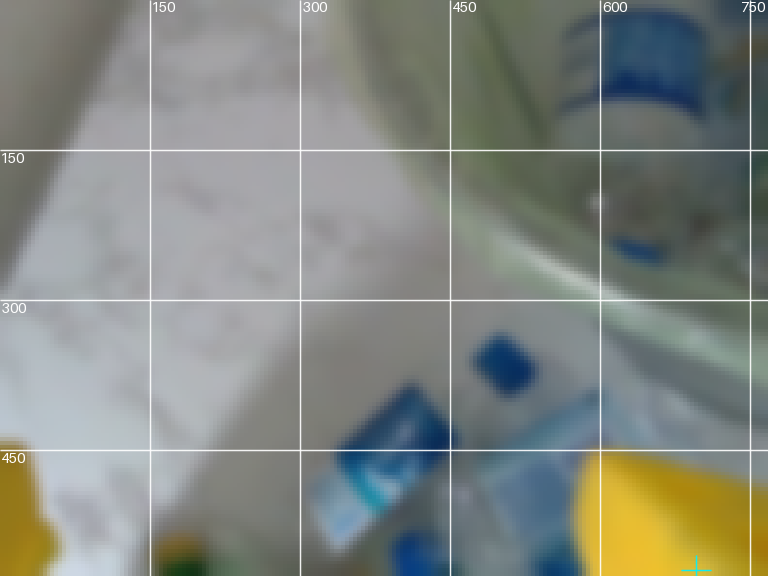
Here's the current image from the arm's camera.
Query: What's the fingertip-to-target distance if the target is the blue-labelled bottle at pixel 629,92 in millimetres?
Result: 232
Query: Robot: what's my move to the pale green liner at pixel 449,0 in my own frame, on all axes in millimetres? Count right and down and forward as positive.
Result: 52, -30, 205
